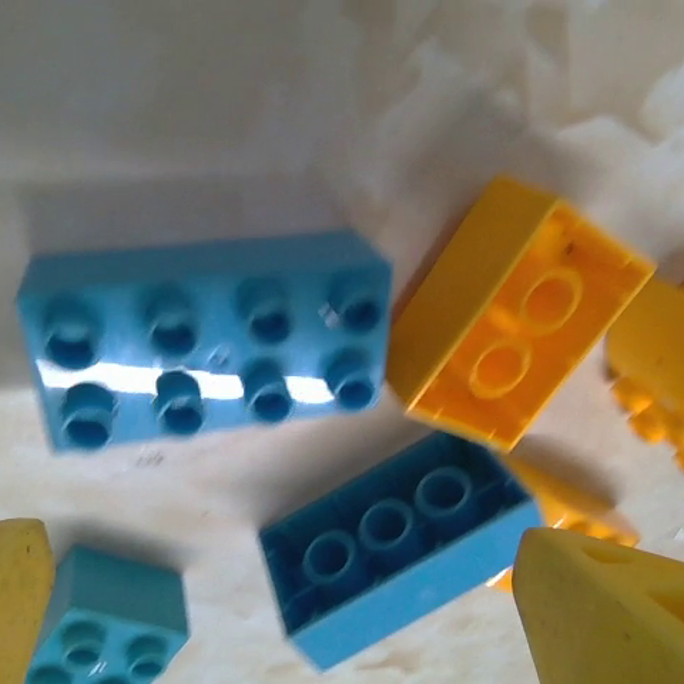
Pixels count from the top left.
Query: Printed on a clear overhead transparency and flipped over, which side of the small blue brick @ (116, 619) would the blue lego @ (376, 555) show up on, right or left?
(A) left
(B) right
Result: (A)
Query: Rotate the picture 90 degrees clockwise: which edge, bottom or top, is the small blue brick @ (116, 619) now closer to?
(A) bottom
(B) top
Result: (B)
